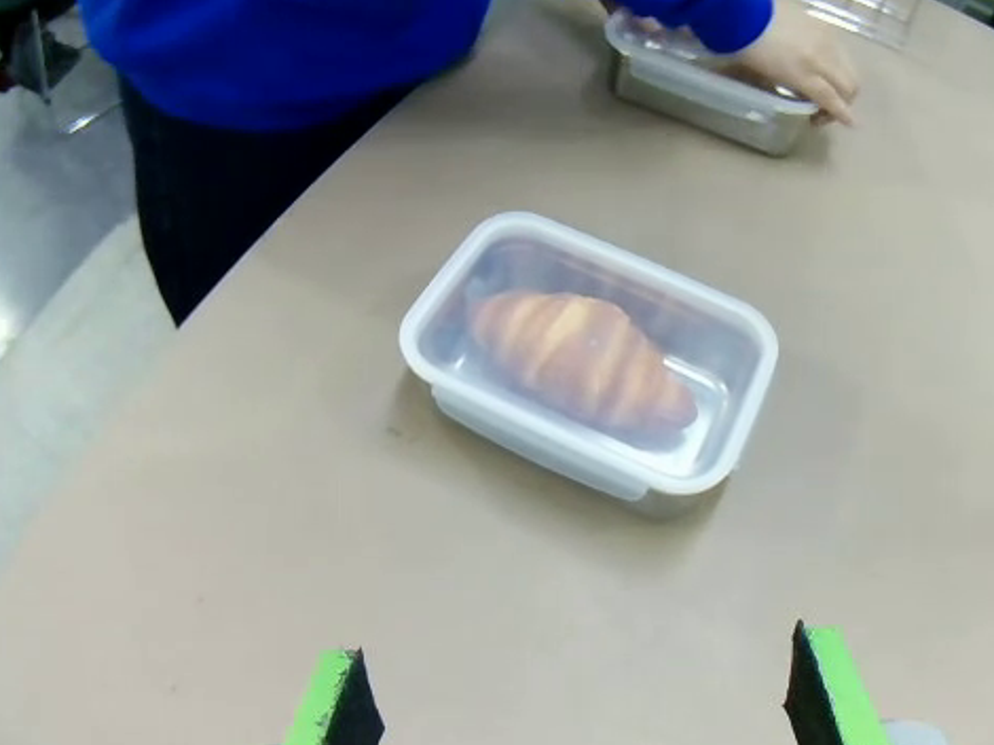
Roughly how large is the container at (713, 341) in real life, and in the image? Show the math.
Actual size ~ 19.3 cm
Endpoints: (425, 290), (750, 430)
Size in pixels = sqrt((750 - 425)**2 + (430 - 290)**2) = 354 px
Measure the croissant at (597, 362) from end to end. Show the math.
Actual size ~ 14.5 cm
Endpoints: (473, 305), (694, 407)
Size in pixels = sqrt((694 - 473)**2 + (407 - 305)**2) = 243 px
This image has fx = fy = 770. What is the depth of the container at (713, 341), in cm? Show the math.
Depth = focal length * actual size / size in pixels = 770 * 19.3 / 354 = 42.0 cm
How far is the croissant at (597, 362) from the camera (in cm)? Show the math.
Depth = focal length * actual size / size in pixels = 770 * 14.5 / 243 = 45.9 cm
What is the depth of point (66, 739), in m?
0.33
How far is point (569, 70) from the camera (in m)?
0.63
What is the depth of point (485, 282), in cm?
45.9
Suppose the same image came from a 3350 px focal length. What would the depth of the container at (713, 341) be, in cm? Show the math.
Depth = focal length * actual size / size in pixels = 3350 * 19.3 / 354 = 182.6 cm
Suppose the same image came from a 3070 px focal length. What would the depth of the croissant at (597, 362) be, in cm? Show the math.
Depth = focal length * actual size / size in pixels = 3070 * 14.5 / 243 = 183.2 cm
